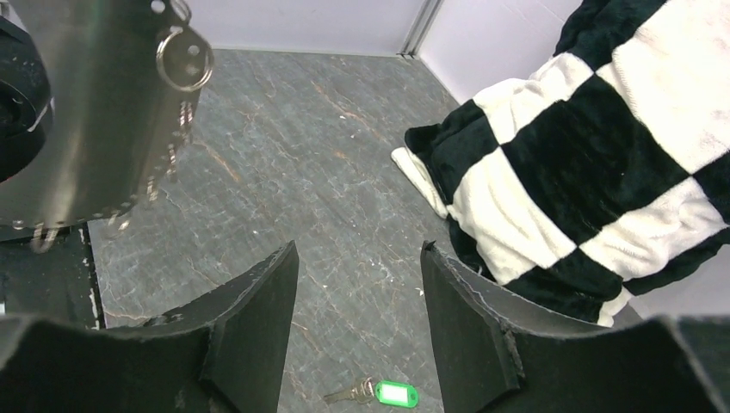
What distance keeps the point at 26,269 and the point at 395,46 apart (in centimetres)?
84.8

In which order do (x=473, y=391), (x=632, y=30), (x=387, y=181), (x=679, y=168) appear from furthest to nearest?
(x=387, y=181) > (x=632, y=30) > (x=679, y=168) > (x=473, y=391)

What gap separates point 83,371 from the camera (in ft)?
0.13

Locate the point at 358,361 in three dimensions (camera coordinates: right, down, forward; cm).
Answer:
(-0.5, 16.3, 39.3)

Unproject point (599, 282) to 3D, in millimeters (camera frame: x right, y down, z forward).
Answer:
(283, 90, 443)

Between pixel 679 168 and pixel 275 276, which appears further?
pixel 679 168

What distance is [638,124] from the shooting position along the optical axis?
391 mm

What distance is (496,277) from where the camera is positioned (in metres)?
0.50

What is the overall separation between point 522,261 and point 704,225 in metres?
0.20

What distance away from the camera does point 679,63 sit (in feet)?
1.22

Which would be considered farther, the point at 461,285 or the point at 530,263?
the point at 530,263

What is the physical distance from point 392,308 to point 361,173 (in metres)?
0.22

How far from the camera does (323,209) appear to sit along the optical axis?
502 millimetres

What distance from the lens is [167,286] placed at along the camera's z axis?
37.1cm

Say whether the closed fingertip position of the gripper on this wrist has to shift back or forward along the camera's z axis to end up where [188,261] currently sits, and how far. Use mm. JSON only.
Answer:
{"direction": "forward", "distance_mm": 244}

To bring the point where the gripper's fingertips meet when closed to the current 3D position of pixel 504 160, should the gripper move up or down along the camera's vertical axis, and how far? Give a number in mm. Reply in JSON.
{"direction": "up", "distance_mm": 78}

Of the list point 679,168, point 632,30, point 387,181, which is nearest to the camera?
point 679,168

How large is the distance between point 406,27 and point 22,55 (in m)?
0.77

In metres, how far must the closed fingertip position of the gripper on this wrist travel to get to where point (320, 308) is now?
0.28

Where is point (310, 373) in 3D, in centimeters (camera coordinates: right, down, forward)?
(-5.2, 16.5, 36.8)

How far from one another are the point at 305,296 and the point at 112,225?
0.22m

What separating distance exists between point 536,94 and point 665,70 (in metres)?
0.14

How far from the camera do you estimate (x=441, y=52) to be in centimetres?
88.1

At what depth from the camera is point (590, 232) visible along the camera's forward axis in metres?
0.42

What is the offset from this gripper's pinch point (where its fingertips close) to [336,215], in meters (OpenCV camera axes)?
(-0.035, -0.006, 0.355)

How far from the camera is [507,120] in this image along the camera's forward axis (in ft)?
1.68

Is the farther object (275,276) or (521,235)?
(521,235)
